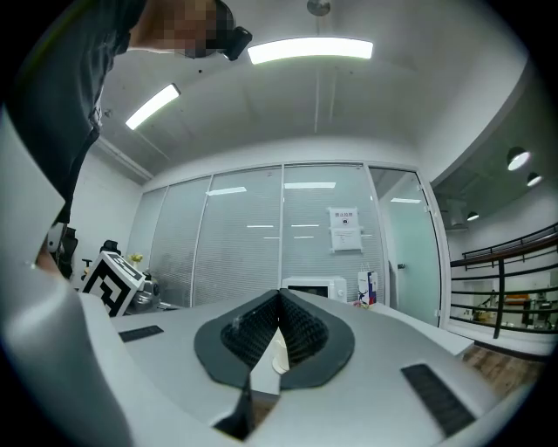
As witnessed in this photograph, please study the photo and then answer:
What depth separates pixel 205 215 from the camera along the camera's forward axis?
1.657 meters

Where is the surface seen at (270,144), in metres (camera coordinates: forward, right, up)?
(1.842, -0.122, 1.229)

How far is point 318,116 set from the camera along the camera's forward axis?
187.1 centimetres

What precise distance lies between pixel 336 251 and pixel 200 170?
93.10 inches

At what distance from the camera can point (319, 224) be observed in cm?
134.6

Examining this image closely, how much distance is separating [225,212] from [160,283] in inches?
58.77

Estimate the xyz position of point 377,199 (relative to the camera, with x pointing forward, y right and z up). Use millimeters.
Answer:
(1320, 1161, 294)

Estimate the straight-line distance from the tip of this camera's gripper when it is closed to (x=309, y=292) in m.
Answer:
0.820

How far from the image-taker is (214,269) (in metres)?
1.402

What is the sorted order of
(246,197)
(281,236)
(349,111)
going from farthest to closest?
(349,111), (246,197), (281,236)

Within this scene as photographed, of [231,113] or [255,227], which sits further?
[231,113]

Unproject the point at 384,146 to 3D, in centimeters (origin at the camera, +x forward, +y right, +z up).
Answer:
(150.3, 160.7, 118.7)

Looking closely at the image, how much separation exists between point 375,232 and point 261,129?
2.319m

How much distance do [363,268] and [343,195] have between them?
80.3cm

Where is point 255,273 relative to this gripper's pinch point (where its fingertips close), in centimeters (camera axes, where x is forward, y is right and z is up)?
(120.3, -23.8, -45.5)

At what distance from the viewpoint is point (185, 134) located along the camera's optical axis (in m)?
2.144

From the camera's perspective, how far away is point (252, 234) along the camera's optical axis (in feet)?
4.748

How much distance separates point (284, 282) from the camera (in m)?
0.866

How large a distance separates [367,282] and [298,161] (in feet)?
5.123

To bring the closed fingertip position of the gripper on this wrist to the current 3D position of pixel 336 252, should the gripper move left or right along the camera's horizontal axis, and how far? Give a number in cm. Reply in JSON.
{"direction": "right", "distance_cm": 58.4}

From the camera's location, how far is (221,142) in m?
2.089

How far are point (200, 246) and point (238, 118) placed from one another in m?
2.304

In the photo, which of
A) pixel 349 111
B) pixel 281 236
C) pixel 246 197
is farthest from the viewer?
pixel 349 111

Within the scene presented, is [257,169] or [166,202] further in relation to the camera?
[166,202]

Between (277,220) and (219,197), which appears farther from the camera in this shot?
(219,197)

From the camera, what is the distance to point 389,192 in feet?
4.584

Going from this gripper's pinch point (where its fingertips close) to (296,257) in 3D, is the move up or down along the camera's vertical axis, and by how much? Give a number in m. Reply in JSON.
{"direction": "down", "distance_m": 0.271}
